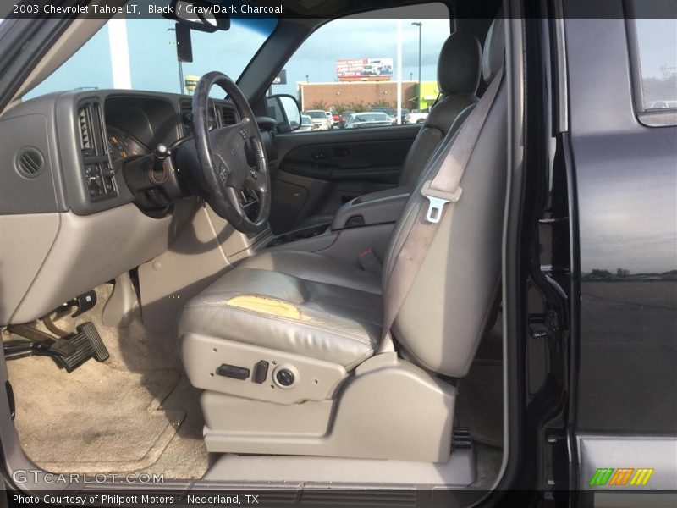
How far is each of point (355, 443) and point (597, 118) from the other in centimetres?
90

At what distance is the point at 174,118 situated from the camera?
2.04 meters

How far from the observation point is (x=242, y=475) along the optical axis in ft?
4.52

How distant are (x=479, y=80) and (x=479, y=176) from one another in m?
1.51

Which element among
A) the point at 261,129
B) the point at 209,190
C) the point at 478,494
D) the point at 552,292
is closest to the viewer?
the point at 552,292

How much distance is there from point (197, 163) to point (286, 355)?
2.37ft

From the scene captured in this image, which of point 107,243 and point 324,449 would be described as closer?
point 324,449

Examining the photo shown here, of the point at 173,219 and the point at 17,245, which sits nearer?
the point at 17,245

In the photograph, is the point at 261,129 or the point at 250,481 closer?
the point at 250,481

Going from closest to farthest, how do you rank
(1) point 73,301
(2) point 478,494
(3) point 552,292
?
1. (3) point 552,292
2. (2) point 478,494
3. (1) point 73,301

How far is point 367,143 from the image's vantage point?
3416 mm

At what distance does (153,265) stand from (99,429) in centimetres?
69

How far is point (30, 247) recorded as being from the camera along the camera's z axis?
1.45m

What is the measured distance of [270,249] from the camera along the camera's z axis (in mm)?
2238

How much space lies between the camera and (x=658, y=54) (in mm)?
1002

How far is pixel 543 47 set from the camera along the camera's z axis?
3.45 ft

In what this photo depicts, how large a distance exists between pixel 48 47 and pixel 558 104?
1.11m

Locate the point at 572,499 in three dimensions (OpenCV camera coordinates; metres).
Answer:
(0.45, 0.47, 1.05)

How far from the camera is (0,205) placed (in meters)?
1.42

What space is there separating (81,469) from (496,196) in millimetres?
1371

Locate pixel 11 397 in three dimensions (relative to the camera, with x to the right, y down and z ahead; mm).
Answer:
(-865, 379, 1443)

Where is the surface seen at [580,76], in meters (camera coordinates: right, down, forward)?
(0.45, -0.33, 1.02)

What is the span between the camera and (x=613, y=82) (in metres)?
1.00
